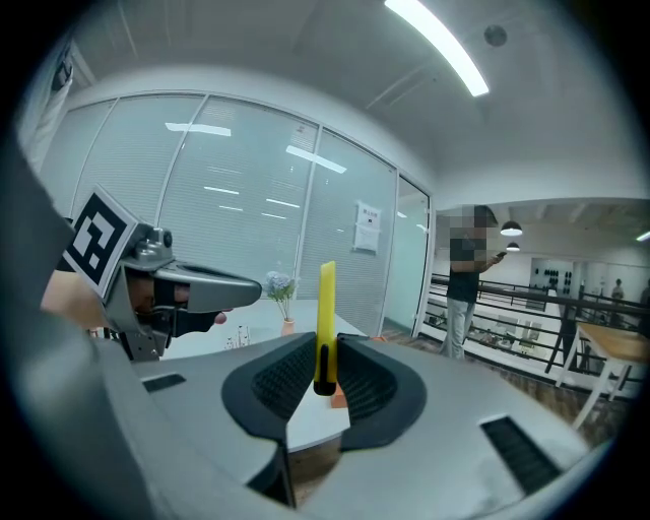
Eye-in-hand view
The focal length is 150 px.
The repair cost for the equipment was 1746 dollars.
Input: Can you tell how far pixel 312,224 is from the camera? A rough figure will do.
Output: 127 cm
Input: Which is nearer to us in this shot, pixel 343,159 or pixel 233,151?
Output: pixel 233,151
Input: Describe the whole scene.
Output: A wide-angle view shows a bright indoor space with frosted or blind-covered glass partitions and a white table holding a vase of pale flowers. Another gripper device with a black-and-white marker is on the left, and a person in a dark top and light trousers stands on the right near a dark railing. Lights hang from the ceiling, and a wooden-topped table stands at the far right.
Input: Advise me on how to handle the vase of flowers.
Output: Gently, keeping it upright.
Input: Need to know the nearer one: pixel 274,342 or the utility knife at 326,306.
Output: pixel 274,342
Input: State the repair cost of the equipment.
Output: The repair cost was 1746 dollars.
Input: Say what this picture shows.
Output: A gripper with black fingers holds a slim yellow and black object in a bright indoor space with glass partitions.
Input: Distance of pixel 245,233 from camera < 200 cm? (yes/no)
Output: yes
